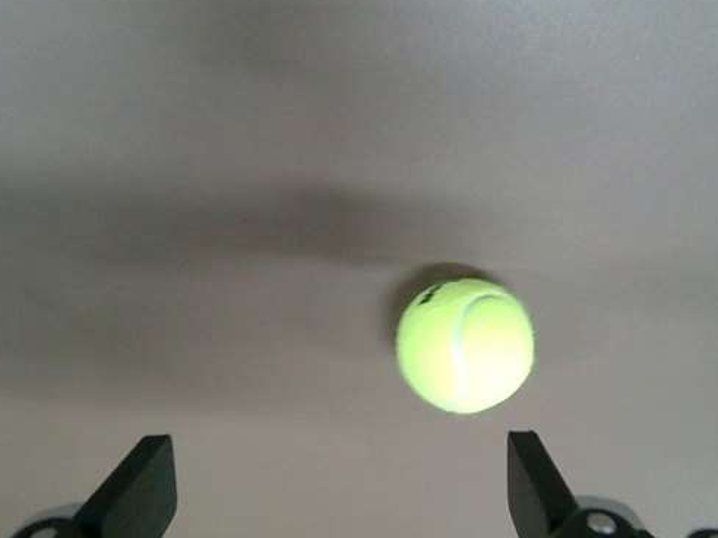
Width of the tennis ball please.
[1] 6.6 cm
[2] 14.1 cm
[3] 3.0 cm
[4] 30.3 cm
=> 1
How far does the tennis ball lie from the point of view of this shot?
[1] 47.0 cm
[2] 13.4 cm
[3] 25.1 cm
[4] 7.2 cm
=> 3
